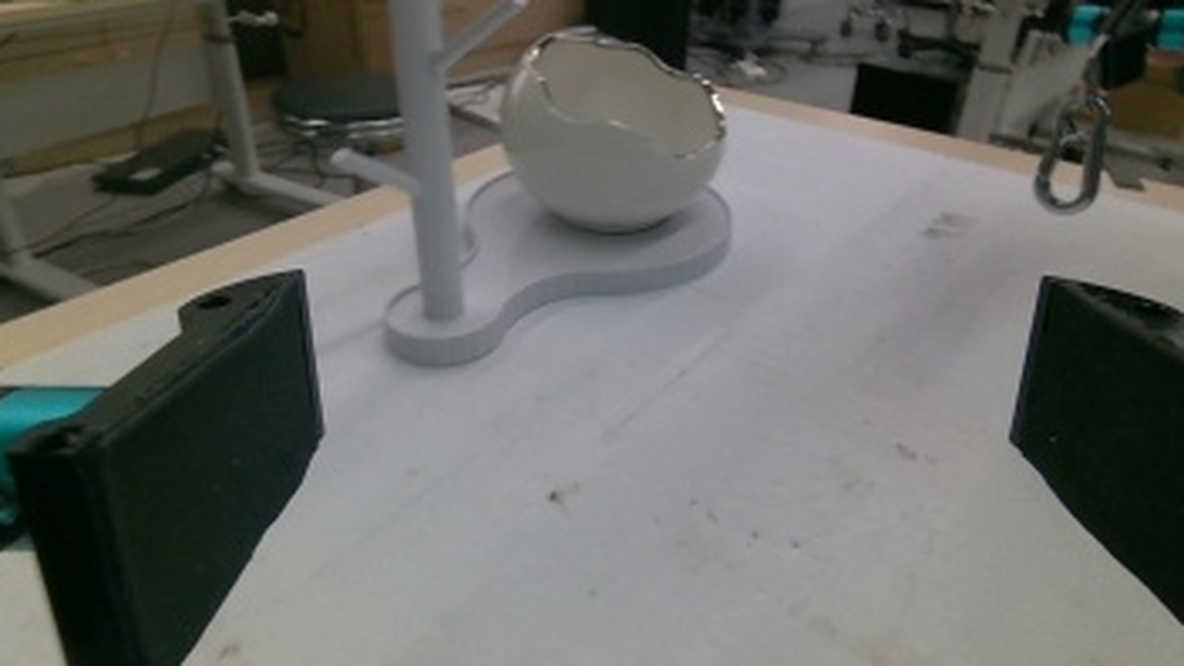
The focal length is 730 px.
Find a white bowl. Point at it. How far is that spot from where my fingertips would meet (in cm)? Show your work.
Where the fingertips would meet: at (659, 303), depth ~ 11.2 cm
White bowl: at (630, 153), depth ~ 38.2 cm
Forward = object depth - fingertip depth = 38.2 - 11.2 = 27.0 cm
Right of the fingertips ~ 1.1 cm
Down from the fingertips ~ -6.2 cm
Straight-line distance = sqrt(forward**2 + right**2 + down**2) = sqrt(27.0**2 + 1.1**2 + (-6.2)**2) = 27.7 cm
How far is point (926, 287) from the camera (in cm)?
41.6
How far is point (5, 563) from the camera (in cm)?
23.6
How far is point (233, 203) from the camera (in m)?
1.958
